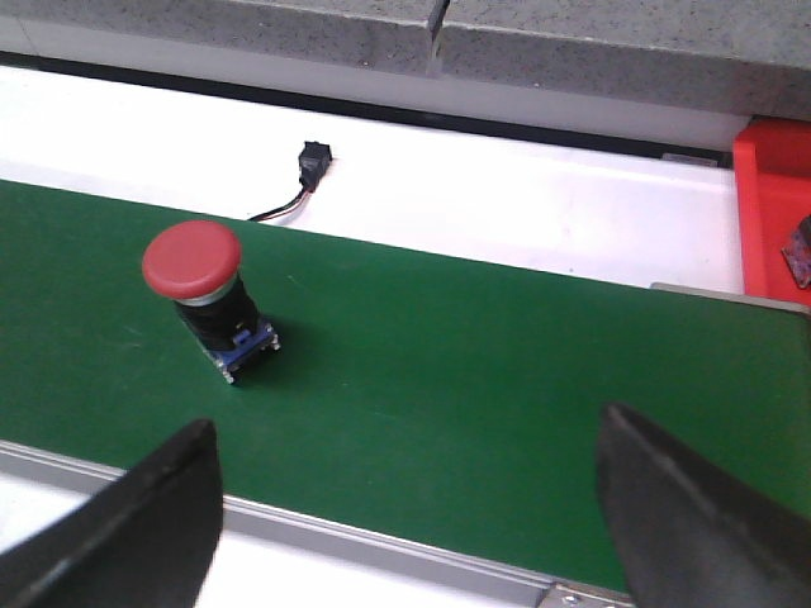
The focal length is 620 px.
toward the black plug at x=317, y=155, the camera-relative depth direction for the red button at x=193, y=259: farther
The black plug at x=317, y=155, when compared with the red button at x=193, y=259 in the photo, sits on the right.
From the camera's view, relative to the red tray at x=773, y=151, the red button at x=193, y=259 is on the left.
toward the red tray at x=773, y=151, the camera-relative depth direction for the red button at x=193, y=259: farther
In this shot, the vertical image direction of the black plug at x=317, y=155 with respect to the red button at x=193, y=259 is up.
The vertical direction in the picture that takes the red button at x=193, y=259 to the red tray at x=773, y=151 is up.
